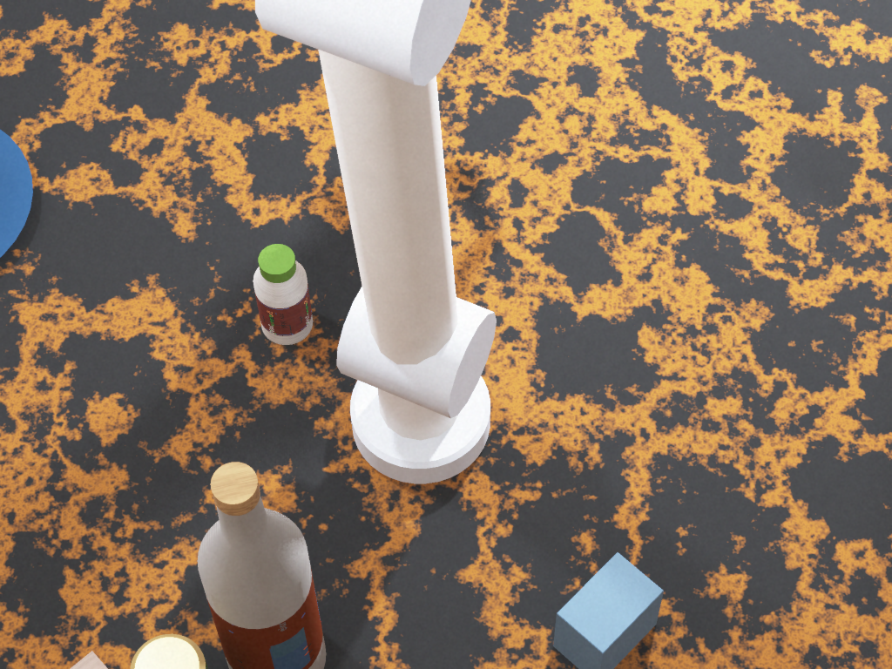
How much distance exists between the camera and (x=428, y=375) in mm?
1374

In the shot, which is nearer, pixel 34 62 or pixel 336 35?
pixel 336 35

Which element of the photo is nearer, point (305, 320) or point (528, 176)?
point (305, 320)

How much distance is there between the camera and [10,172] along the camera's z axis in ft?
5.427

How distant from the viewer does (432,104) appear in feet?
3.621

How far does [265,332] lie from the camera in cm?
157.0

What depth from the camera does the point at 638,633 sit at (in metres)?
1.408

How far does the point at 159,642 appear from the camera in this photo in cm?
129.1

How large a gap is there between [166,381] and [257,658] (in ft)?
1.033

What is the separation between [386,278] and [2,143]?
0.564 metres

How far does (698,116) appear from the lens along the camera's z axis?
1.693 m

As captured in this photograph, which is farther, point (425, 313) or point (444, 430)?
point (444, 430)

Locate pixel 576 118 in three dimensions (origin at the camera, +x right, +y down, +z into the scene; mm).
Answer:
(120, -199, 1694)

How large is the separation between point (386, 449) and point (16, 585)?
1.026 ft

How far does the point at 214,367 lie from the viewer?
1561mm

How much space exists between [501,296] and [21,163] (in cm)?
45.1

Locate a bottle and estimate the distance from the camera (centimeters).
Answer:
(282, 295), 151.0 centimeters

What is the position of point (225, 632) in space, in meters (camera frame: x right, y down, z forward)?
(-0.157, 0.212, 1.309)
